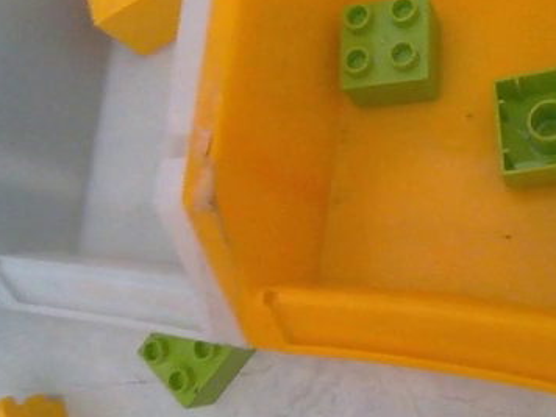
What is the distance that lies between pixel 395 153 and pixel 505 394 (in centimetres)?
9.3

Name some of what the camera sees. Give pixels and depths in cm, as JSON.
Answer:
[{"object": "stray green brick", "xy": [189, 363], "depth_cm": 23.1}, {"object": "orange bin", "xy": [430, 327], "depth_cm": 16.9}, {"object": "white bin", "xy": [32, 163], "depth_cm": 26.5}]

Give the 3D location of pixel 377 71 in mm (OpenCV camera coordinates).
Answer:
(35, -47, 214)

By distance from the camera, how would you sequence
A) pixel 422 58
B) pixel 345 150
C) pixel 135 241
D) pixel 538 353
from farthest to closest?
pixel 135 241
pixel 345 150
pixel 422 58
pixel 538 353

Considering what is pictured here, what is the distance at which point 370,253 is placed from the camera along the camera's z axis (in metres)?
0.222

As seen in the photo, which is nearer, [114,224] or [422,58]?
[422,58]

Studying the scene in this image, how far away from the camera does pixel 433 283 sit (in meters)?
0.210

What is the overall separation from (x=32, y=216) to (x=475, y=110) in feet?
0.601

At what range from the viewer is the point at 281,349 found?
198mm

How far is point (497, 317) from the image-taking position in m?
0.159

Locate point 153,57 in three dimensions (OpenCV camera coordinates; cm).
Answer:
(-5.5, -6.8, 28.9)

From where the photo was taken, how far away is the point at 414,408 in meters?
0.208

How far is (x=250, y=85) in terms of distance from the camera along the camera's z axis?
181 mm

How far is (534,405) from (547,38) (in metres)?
0.125

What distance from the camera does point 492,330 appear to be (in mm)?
161

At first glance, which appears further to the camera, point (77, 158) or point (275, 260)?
point (77, 158)

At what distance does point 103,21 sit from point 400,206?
0.143m

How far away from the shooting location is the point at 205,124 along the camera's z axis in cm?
17.1
